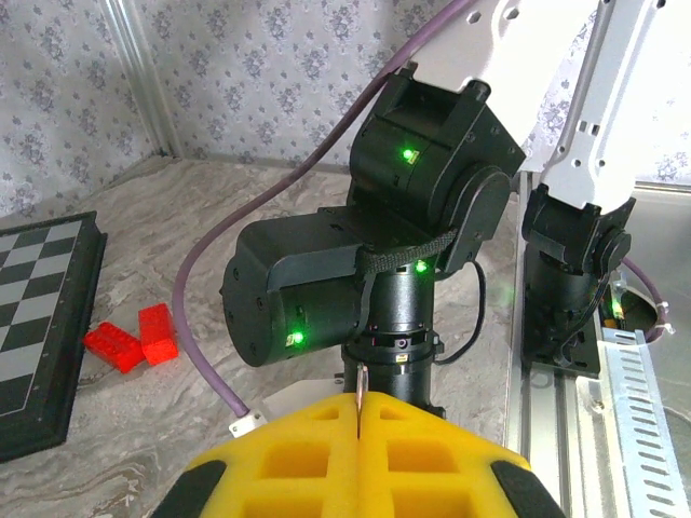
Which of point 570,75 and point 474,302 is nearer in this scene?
point 474,302

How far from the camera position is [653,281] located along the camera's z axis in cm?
49.2

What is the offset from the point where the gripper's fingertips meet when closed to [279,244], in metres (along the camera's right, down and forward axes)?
(-0.034, -0.042, 0.100)

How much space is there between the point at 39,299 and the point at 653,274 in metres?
0.714

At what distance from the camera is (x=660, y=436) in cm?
35.0

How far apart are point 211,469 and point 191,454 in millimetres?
350

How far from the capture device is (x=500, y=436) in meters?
0.359

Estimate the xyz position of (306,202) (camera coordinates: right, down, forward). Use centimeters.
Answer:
(-7.2, -9.2, 68.3)

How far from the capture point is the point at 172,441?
0.372 meters

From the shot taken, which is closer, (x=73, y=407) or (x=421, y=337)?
(x=421, y=337)

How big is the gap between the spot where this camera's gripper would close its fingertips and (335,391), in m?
0.199

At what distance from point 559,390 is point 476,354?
0.080 metres

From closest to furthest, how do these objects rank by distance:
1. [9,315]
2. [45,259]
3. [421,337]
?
[421,337] < [9,315] < [45,259]

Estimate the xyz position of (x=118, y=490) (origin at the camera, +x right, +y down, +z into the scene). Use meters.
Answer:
(-0.190, 0.189, 0.342)

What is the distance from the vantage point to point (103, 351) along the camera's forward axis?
0.435 m

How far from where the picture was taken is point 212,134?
887mm

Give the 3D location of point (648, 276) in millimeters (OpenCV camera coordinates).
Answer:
(354, 20, 499)

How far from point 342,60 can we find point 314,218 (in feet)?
1.899

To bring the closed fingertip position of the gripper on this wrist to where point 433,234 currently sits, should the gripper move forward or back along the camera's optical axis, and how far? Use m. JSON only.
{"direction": "forward", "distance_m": 0.119}

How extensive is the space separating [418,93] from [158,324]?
0.362 meters

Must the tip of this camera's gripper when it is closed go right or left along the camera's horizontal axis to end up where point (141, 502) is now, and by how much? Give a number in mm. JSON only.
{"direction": "left", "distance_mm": 168}

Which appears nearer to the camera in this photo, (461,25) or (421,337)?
(461,25)

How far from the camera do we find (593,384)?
1.289 ft

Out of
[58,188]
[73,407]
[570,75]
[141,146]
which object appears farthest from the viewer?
[141,146]

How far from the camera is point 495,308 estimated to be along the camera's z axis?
1.559 ft

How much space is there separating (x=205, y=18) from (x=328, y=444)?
84.7 cm

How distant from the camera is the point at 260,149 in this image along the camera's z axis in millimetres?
872
